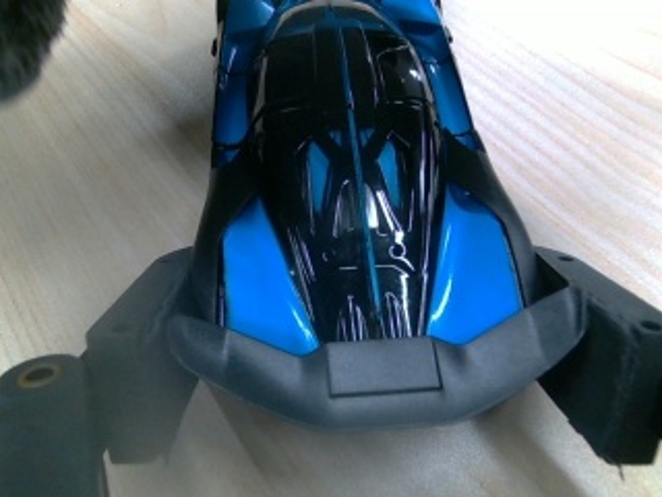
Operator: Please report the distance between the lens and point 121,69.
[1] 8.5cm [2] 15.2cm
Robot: 2
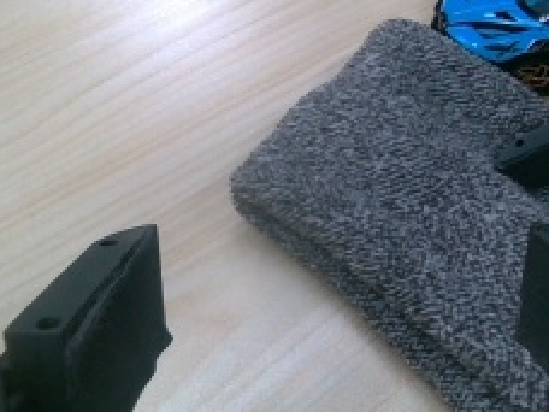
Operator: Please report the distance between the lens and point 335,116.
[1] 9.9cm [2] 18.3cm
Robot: 2
